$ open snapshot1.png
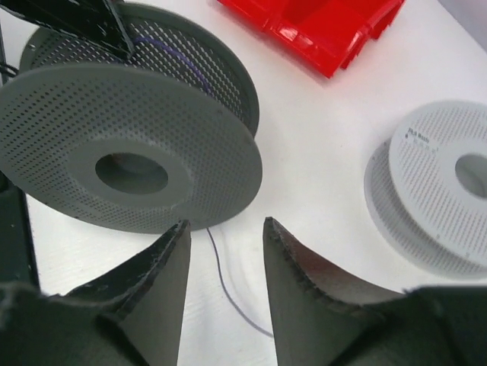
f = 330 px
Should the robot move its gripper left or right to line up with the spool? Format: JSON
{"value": "left"}
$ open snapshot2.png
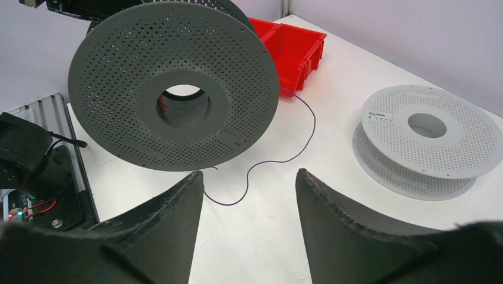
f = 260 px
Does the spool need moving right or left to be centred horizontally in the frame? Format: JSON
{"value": "left"}
